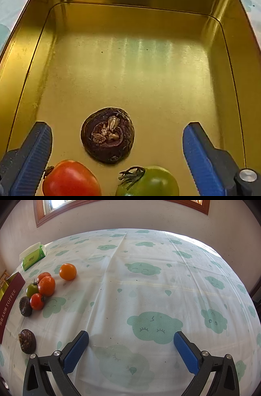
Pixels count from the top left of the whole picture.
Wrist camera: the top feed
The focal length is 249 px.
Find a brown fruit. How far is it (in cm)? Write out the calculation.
Pixel: (107, 135)
Opposite edges: (95, 112), (122, 160)
Span in pixels = sqrt((122 - 95)^2 + (160 - 112)^2) = 55 px
Actual span: about 3.6 cm
Depth = focal length * actual span / span in pixels = 249 * 3.6 / 55 = 16.3 cm
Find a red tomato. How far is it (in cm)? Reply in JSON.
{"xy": [71, 186], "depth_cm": 12.6}
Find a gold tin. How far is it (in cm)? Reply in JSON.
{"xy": [142, 46], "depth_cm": 22.3}
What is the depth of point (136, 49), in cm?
22.1
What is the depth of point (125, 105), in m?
0.189
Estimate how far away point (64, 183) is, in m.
0.126
